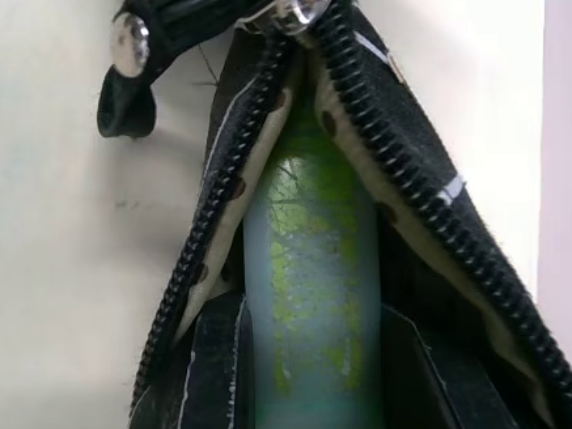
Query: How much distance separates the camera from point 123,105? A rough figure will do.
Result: 10 centimetres
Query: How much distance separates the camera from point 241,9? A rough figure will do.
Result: 7 centimetres
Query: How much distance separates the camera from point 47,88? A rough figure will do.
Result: 12 centimetres
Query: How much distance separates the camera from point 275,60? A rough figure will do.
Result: 7 centimetres
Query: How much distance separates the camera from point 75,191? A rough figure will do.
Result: 12 centimetres
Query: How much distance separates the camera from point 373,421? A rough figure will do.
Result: 8 centimetres
